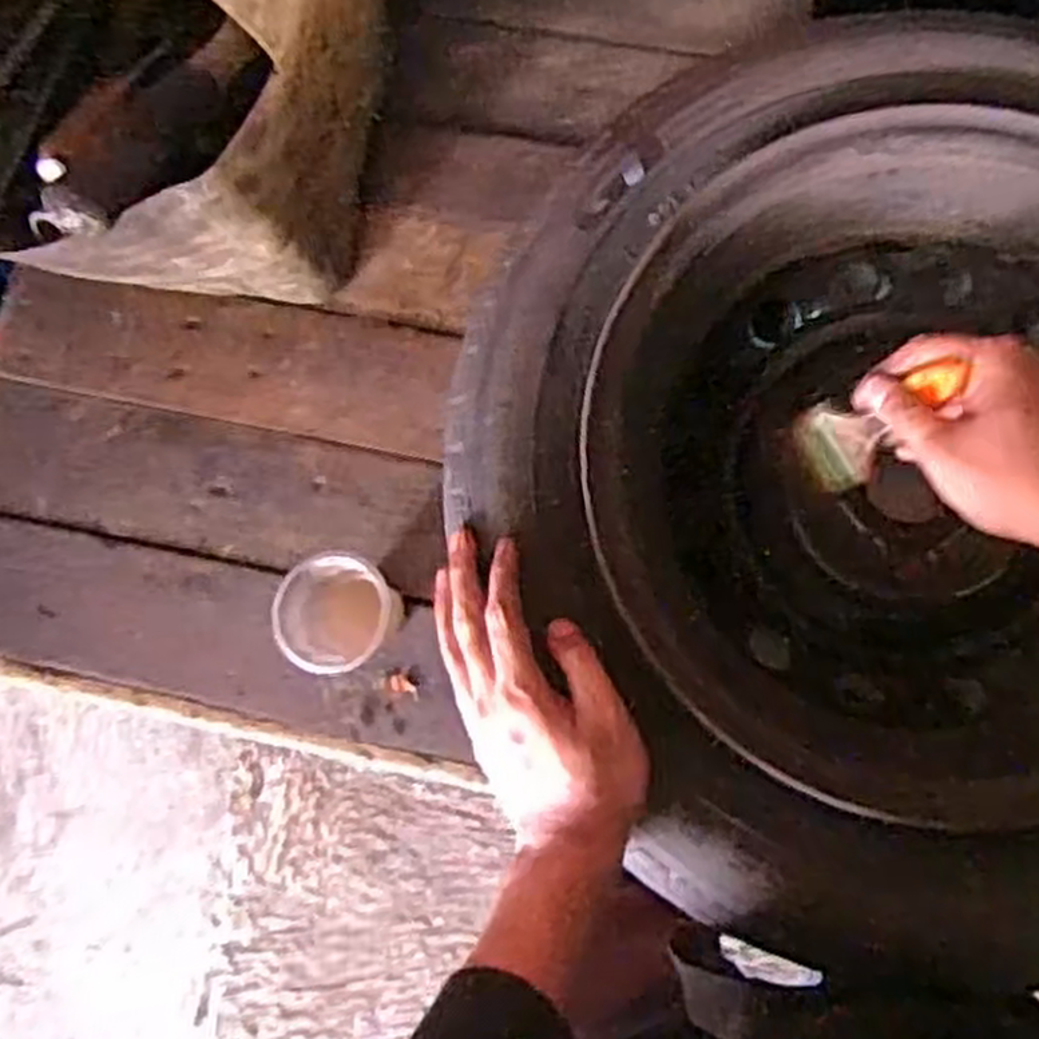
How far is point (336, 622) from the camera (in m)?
0.65
